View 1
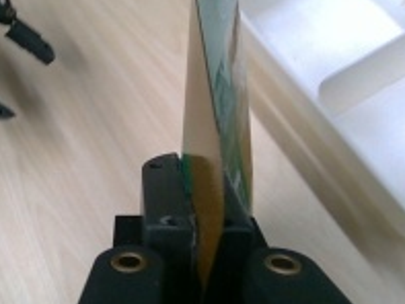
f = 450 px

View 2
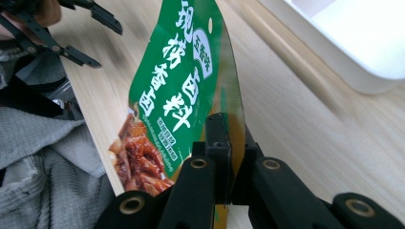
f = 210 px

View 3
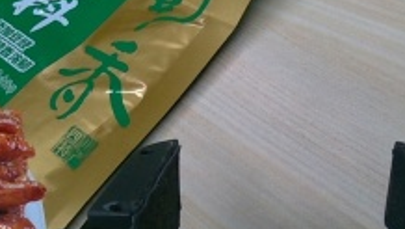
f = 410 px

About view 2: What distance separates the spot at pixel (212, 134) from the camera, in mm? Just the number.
86
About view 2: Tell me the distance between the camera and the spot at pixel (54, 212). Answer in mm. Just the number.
300
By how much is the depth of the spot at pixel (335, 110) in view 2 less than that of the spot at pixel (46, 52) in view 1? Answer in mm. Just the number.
137
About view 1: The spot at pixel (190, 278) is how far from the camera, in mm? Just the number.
80
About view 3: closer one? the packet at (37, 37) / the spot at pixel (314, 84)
spot at pixel (314, 84)
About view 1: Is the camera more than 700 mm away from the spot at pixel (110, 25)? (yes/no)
No
